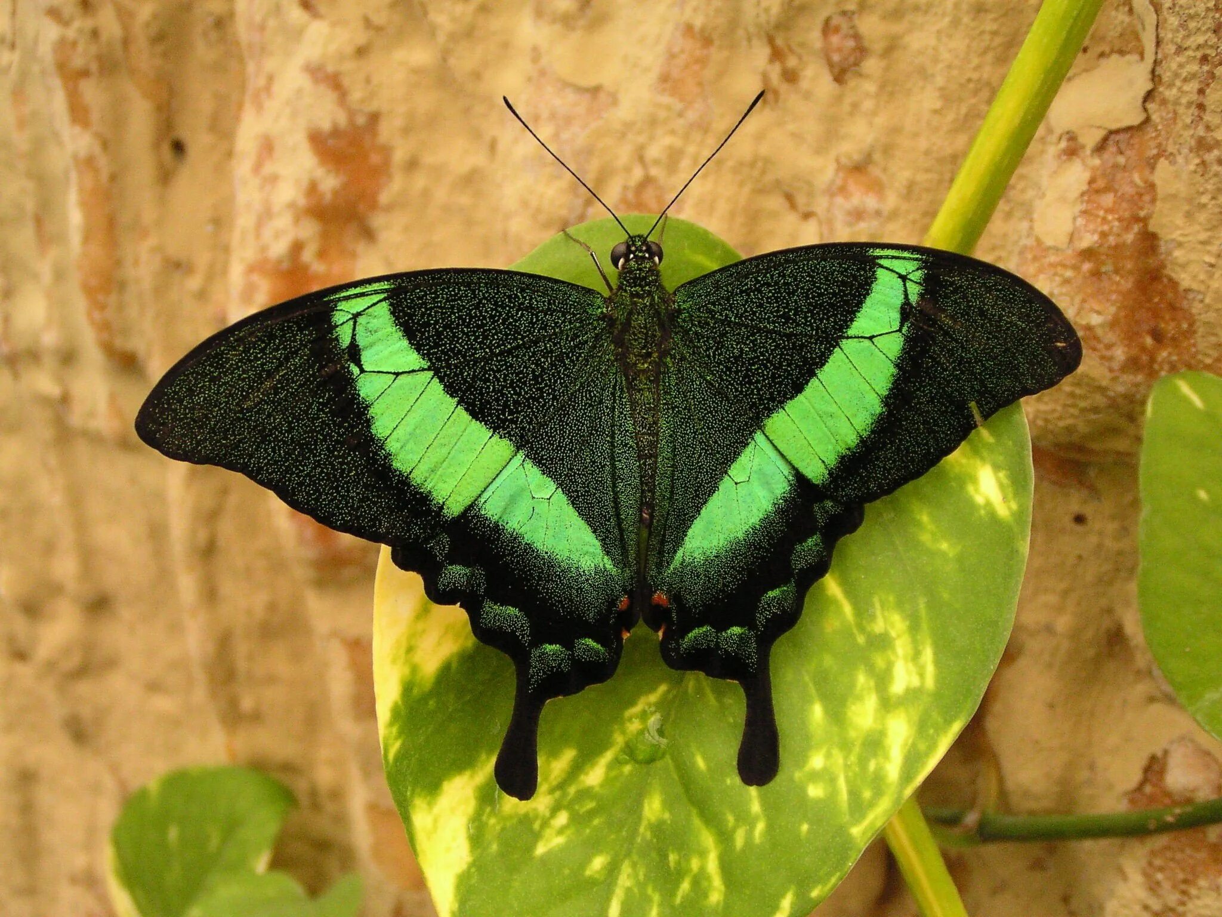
Question: Please estimate how far the green and black butterfly at <620, 442> lies from point <336, 24>.
Answer: 3.2 inches

Question: In this image, which is closer: the green and black butterfly or point <336, 24>?
Answer: the green and black butterfly

Question: Does point <541, 329> appear closer to the camera than point <596, 181> in this picture?
Answer: yes

Question: Any idea how far point <596, 181> is from point <541, 329>?
Answer: 1.9 inches

Question: How far does point <573, 21> lie from the point of view of this shot?
Answer: 7.5 inches

